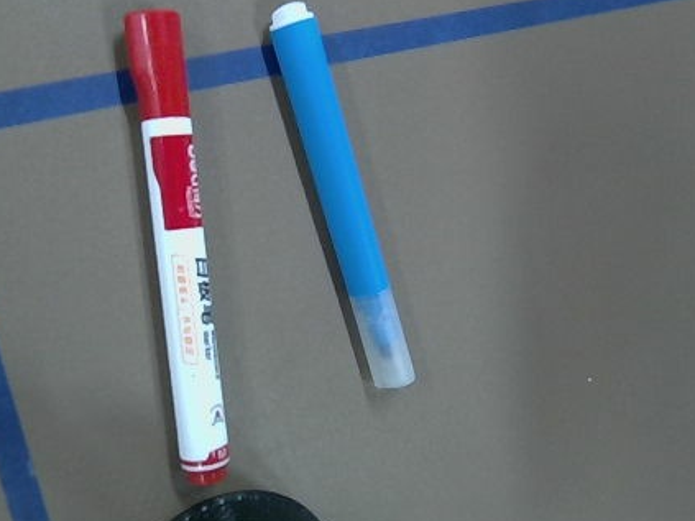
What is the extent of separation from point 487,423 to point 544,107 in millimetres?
128

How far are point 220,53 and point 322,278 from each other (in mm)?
82

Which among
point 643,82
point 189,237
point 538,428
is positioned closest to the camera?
point 189,237

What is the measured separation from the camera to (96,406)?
22.7 centimetres

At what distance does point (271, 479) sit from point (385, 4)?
171mm

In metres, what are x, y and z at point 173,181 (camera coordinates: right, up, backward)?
(-0.052, 0.023, -0.223)

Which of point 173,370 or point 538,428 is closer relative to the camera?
point 173,370

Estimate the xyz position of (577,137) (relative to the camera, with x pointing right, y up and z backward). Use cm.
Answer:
(9.4, 5.0, -32.0)

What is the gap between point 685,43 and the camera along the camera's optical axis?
34.9 centimetres

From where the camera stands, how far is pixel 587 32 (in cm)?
32.0

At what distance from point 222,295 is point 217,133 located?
5.2cm

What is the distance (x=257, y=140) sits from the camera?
251 millimetres

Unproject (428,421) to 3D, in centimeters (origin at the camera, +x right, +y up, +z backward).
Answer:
(3.1, -6.1, -28.9)

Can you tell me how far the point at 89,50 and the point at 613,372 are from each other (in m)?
0.250

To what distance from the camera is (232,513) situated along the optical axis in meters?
0.240

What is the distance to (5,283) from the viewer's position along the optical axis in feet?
0.698

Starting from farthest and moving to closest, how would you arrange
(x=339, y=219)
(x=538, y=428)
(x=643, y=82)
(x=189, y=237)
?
(x=643, y=82), (x=538, y=428), (x=339, y=219), (x=189, y=237)

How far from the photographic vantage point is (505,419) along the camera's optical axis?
1.011 feet

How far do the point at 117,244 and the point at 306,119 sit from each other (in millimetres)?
73

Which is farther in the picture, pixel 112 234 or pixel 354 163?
pixel 354 163

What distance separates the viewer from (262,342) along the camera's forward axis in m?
0.254

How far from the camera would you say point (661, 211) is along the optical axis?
34.7 cm

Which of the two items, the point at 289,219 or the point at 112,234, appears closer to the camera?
the point at 112,234
